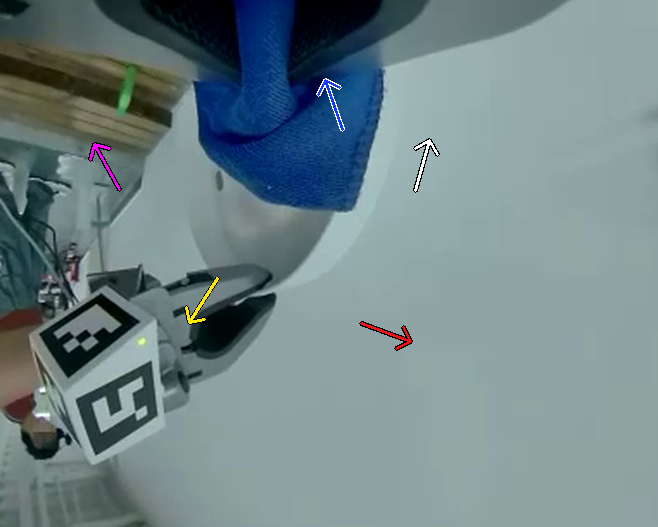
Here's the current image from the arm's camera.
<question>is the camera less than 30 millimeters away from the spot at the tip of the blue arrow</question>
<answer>No</answer>
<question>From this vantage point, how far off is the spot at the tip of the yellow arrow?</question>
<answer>From the lens, the spot at the tip of the yellow arrow is about 184 millimeters away.</answer>
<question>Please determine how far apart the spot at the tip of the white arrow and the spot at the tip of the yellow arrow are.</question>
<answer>The spot at the tip of the white arrow and the spot at the tip of the yellow arrow sit about 412 millimeters from each other.</answer>
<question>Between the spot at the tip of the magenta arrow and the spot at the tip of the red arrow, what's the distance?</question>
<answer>The actual distance between the spot at the tip of the magenta arrow and the spot at the tip of the red arrow is close to 1566 millimeters.</answer>
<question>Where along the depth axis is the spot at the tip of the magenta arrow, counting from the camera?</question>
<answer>The spot at the tip of the magenta arrow has a depth from the camera of 896 millimeters.</answer>
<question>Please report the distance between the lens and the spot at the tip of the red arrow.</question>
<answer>Along the camera's viewing axis, the spot at the tip of the red arrow is 411 millimeters out.</answer>
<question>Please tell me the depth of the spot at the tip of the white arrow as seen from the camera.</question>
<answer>The camera sees the spot at the tip of the white arrow at a depth of 386 millimeters.</answer>
